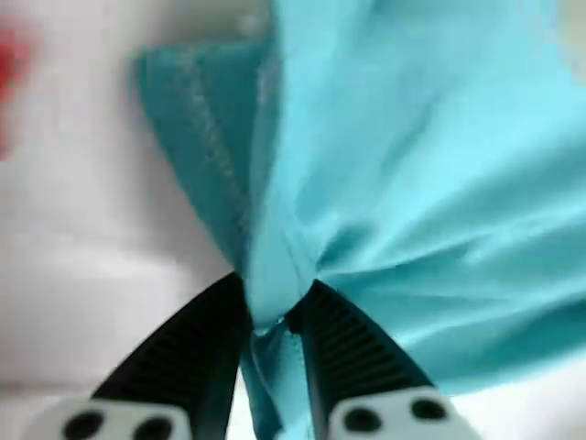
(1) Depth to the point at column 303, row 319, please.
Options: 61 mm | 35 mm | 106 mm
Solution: 106 mm
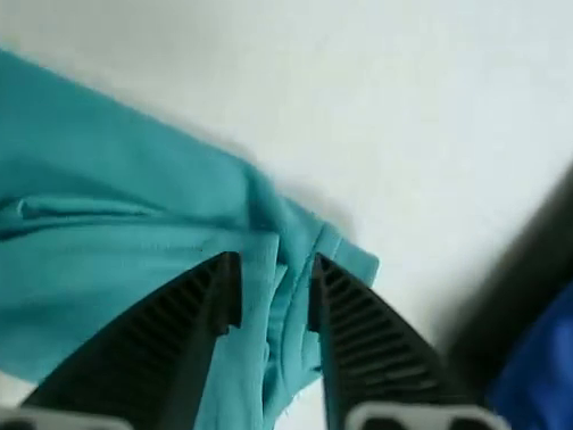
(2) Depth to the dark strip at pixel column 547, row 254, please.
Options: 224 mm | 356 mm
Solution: 224 mm
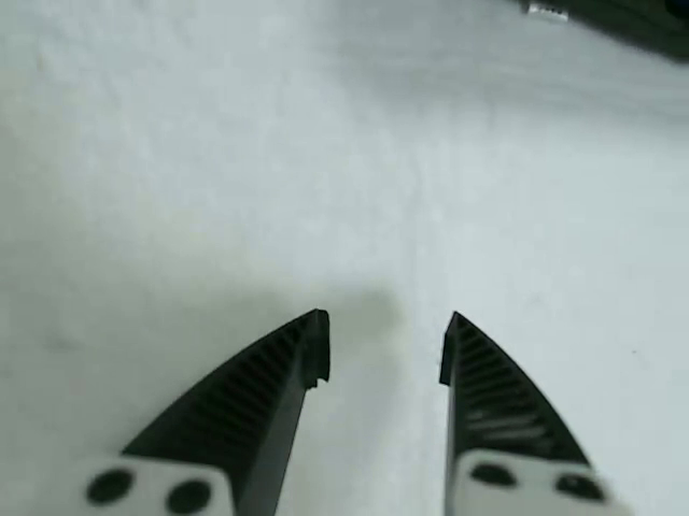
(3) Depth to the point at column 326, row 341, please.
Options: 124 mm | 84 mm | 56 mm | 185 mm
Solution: 124 mm
